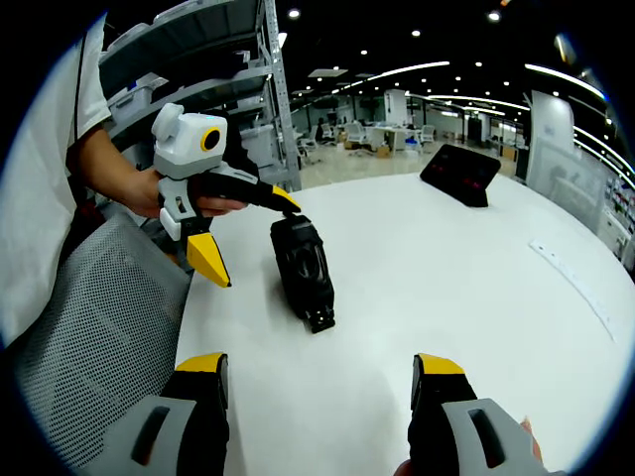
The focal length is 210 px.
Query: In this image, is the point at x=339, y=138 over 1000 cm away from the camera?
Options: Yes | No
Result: No
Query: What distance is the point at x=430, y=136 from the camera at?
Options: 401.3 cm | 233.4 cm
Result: 401.3 cm
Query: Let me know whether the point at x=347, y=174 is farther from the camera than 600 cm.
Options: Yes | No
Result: No
